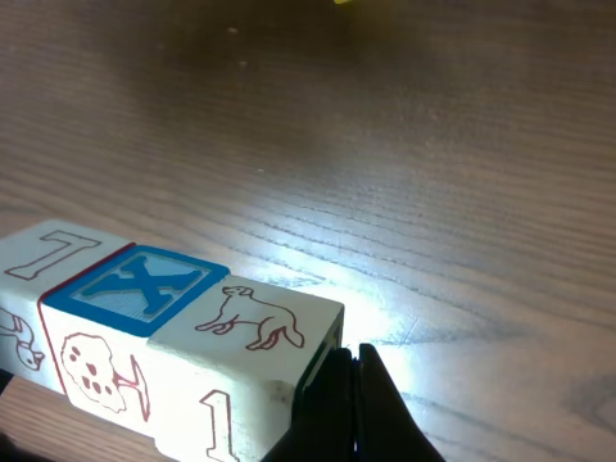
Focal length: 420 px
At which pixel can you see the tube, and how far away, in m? I'd need a view that shows the tube, and this one doesn't.
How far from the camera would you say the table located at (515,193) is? 0.203 meters
